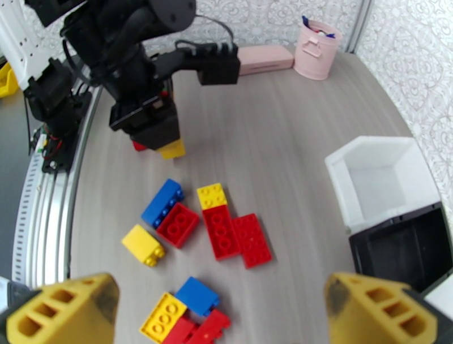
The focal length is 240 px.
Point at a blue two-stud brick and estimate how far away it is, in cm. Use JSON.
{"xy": [170, 194], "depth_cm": 29.1}
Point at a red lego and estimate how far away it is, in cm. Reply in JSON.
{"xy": [181, 220], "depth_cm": 29.1}
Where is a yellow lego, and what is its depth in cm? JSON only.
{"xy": [139, 241], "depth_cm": 25.8}
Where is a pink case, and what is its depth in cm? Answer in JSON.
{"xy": [258, 59], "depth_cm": 44.9}
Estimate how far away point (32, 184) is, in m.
0.32
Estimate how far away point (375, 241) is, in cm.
28.8
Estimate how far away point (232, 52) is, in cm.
22.0
